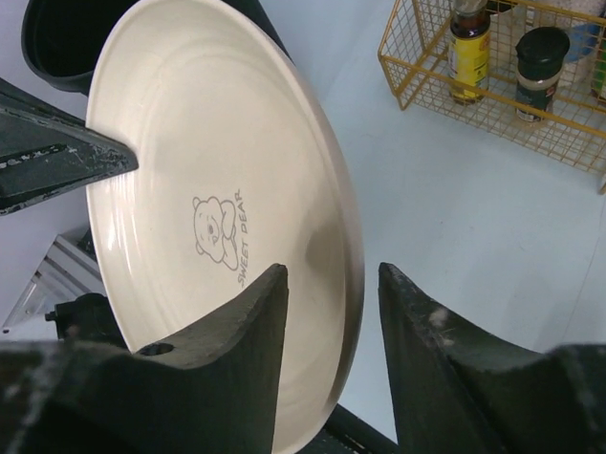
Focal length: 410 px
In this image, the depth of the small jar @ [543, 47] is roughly 0.347 meters.
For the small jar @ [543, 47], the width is 0.040 meters.
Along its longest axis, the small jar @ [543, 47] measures 0.071 meters.
